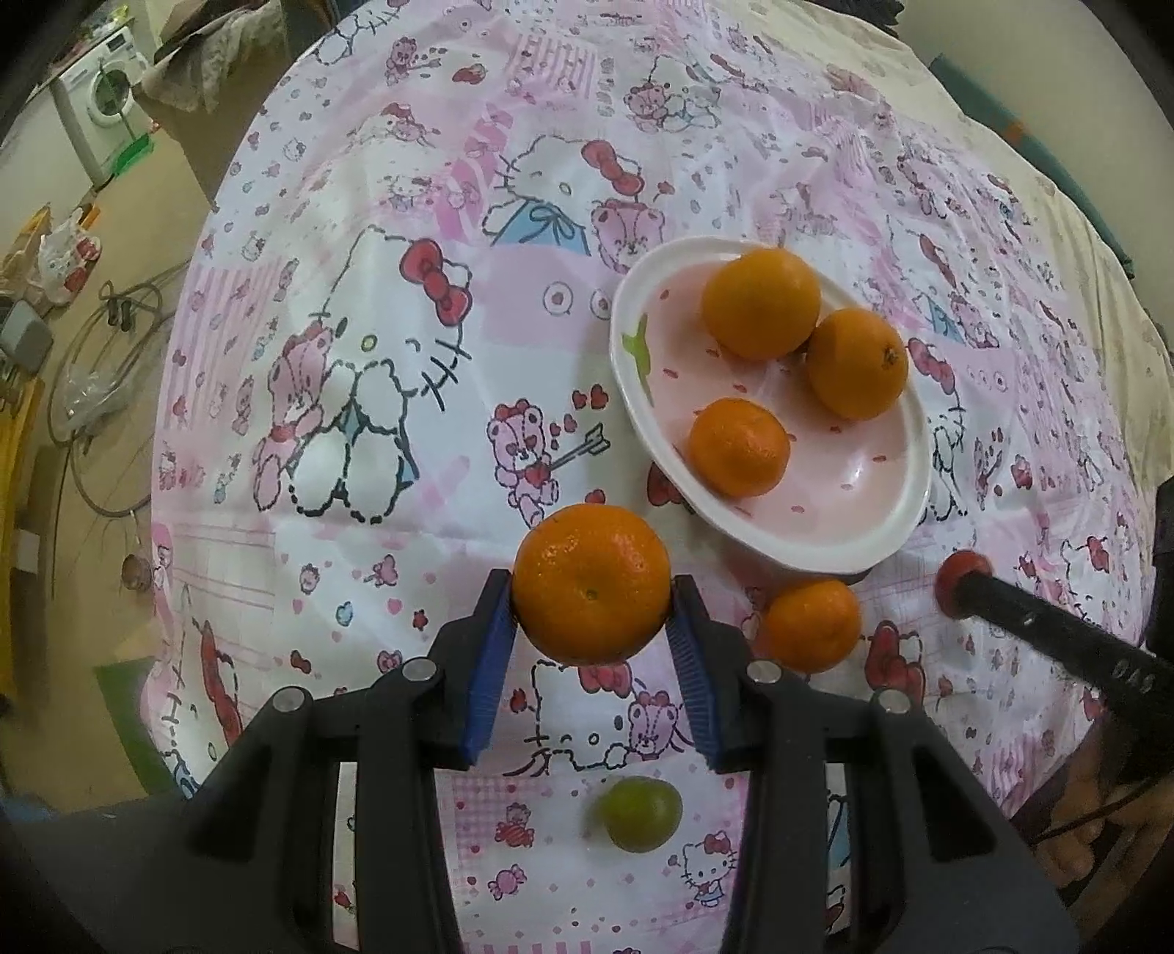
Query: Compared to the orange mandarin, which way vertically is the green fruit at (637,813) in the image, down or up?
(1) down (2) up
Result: (1) down
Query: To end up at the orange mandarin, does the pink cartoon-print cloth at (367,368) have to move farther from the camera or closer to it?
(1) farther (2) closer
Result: (2) closer
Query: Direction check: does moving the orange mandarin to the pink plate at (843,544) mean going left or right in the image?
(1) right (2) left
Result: (1) right
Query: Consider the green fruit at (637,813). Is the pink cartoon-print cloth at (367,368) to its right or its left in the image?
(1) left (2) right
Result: (1) left
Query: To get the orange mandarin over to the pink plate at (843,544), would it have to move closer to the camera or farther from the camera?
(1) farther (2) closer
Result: (1) farther
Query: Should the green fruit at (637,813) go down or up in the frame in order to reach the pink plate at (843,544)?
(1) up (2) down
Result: (1) up
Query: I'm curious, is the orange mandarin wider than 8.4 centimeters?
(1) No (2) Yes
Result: (1) No
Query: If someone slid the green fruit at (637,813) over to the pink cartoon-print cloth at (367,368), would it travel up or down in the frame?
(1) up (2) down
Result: (1) up
